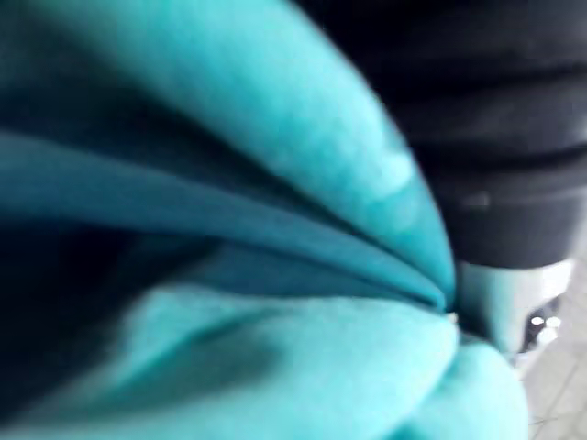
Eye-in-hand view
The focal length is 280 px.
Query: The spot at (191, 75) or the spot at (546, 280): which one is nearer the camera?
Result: the spot at (191, 75)
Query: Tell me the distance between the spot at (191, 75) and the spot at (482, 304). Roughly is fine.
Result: 9cm
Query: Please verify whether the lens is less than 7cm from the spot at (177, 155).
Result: yep
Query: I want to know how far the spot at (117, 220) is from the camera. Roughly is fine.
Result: 4cm
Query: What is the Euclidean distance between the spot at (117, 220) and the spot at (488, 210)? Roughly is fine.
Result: 7cm
